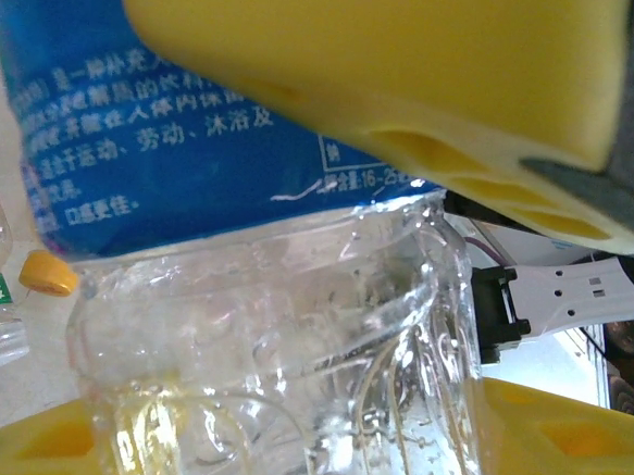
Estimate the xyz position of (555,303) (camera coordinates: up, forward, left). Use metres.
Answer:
(-0.056, 0.357, -0.202)

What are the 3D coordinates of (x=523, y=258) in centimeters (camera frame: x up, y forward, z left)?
(-3.5, 71.3, -34.9)

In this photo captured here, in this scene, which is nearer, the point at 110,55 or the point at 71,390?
the point at 110,55

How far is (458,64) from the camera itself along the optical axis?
2.8 centimetres

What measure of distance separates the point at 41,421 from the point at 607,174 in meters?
0.09

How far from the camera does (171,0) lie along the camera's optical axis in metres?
0.04

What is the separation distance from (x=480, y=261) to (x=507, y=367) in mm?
167

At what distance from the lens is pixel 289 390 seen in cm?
6.5

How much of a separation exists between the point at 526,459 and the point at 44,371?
0.967ft

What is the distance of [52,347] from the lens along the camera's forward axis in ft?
0.91

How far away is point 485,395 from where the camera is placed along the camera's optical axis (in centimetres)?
7.8

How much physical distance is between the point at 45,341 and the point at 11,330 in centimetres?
4.6

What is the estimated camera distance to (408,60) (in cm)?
2.9

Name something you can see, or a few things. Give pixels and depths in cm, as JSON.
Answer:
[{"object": "small orange cap", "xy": [46, 272], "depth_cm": 25.0}, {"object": "blue-labelled bottle", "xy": [198, 149], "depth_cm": 5.7}]

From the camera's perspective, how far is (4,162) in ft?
0.97

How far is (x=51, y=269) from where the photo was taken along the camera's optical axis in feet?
0.83

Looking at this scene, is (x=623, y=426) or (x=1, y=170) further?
(x=1, y=170)

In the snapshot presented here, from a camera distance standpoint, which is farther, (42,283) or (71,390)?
(71,390)
